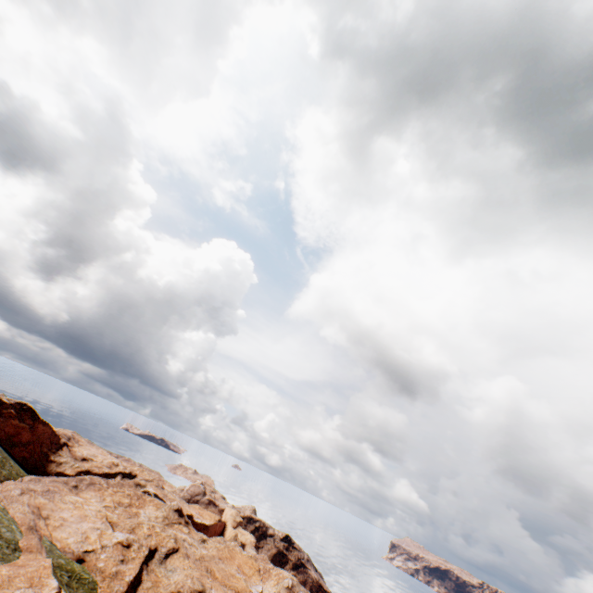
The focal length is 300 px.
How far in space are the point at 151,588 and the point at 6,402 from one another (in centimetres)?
4117

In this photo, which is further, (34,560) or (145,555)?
(145,555)

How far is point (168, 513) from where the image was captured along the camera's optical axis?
5578cm

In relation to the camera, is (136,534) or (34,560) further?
(136,534)

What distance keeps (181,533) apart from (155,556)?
43.1 feet

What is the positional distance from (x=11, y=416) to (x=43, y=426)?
20.8 feet

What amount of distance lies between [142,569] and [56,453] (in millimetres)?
41911

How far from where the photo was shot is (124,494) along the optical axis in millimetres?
55188

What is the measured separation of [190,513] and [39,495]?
39053mm

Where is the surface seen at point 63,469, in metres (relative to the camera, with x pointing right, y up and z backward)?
(-46.42, -34.42, -59.06)

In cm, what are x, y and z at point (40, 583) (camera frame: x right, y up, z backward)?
(-1897, -2123, -2195)

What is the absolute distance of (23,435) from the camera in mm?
53500

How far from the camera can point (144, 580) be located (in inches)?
1342

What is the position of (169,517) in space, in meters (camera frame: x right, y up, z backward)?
(-23.70, -41.11, -55.16)

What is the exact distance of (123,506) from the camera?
51.6 m

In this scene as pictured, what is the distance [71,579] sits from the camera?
1095 inches

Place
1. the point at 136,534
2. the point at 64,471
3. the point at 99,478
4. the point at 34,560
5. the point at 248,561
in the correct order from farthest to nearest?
1. the point at 64,471
2. the point at 99,478
3. the point at 248,561
4. the point at 136,534
5. the point at 34,560

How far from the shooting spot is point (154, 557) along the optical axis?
38531 mm

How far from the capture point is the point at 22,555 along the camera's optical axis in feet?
84.6

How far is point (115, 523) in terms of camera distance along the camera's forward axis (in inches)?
1708

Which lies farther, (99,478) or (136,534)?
(99,478)

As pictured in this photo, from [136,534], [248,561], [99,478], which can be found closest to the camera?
[136,534]

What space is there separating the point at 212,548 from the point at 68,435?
47.6 metres
